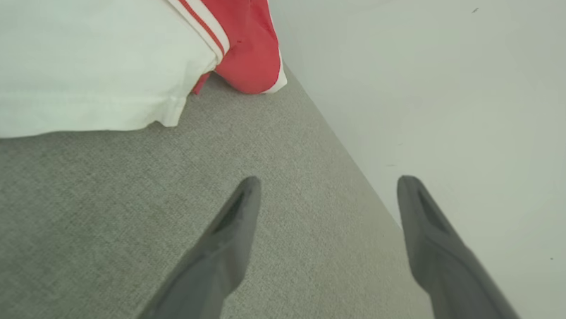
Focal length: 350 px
Range to the point at (89,221)?
Roughly 160 mm.
Check whether the distance from the camera to the point at (522,51) is below 950 mm. Answer yes or no.
Yes.
Is the point at (13,209) more distant from the camera than 60 mm? Answer yes or no.
Yes.
Report the depth value at the point at (385,34).
Roughly 543 mm.
Which one's nearer, the point at (382,259) or the point at (210,246)?
The point at (210,246).
Between the point at (522,51) and the point at (13,209), what's the distance?
Roughly 641 mm.
